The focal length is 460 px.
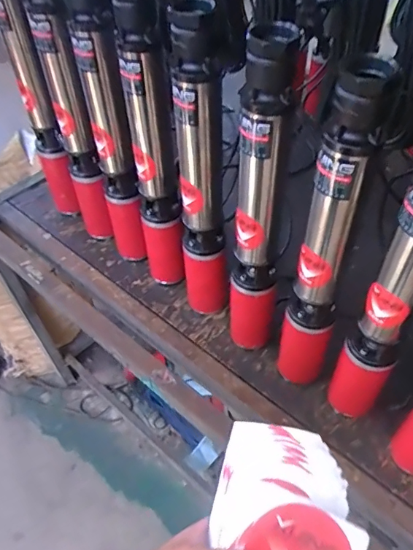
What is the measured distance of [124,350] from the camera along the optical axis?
88.4 centimetres

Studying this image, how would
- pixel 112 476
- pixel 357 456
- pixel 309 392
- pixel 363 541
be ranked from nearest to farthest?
pixel 363 541, pixel 357 456, pixel 309 392, pixel 112 476

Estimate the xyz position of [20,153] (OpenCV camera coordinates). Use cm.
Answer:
(-52.5, -34.0, 134.5)

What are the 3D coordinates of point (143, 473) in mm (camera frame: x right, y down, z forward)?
(-204, 642, 1457)

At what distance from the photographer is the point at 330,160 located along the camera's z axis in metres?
0.484

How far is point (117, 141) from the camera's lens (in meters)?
0.815

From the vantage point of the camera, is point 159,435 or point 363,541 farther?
point 159,435

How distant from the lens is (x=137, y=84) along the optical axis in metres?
0.663

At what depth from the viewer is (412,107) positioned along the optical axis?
614mm

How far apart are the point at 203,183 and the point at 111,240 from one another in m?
0.419

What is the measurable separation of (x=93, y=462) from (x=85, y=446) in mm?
69

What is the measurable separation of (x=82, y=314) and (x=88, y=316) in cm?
1.5

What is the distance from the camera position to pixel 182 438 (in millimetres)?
1542

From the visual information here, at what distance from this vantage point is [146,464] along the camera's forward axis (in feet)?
4.839

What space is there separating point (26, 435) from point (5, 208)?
2.723 feet

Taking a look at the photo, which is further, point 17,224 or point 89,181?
point 17,224

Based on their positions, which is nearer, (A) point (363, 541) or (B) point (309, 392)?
(A) point (363, 541)

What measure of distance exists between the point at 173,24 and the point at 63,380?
1397 millimetres

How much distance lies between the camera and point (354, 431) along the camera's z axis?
732 millimetres

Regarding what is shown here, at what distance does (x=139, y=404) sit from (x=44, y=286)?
745 millimetres

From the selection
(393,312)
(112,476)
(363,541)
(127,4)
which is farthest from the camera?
(112,476)

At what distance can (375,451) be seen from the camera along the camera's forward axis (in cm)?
70.6

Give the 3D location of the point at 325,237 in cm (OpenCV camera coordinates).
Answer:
(14.5, -4.5, 56.5)
